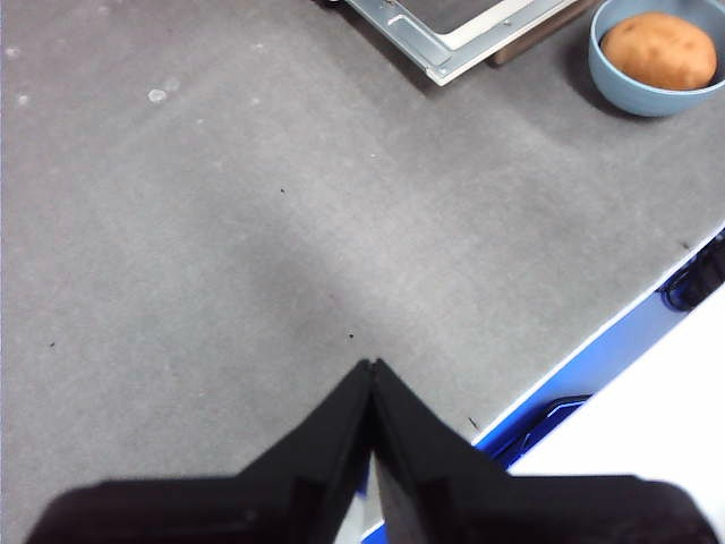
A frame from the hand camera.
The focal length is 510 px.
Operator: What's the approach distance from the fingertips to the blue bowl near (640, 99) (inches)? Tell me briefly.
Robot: About 13.1 inches, forward only.
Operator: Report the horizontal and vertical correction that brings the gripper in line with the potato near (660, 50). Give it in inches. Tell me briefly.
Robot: Roughly 9.2 inches right and 3.7 inches up.
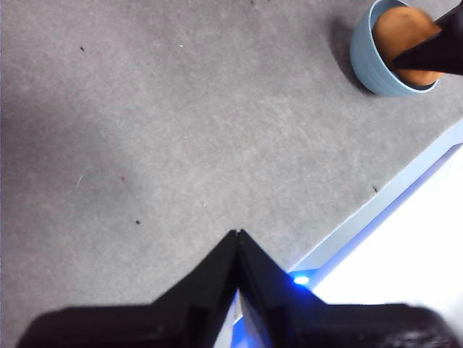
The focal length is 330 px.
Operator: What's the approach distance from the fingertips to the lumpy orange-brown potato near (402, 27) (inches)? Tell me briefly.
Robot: About 11.3 inches, forward only.
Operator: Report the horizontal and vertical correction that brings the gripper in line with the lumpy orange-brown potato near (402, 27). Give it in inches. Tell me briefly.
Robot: Roughly 7.0 inches right and 3.8 inches up.
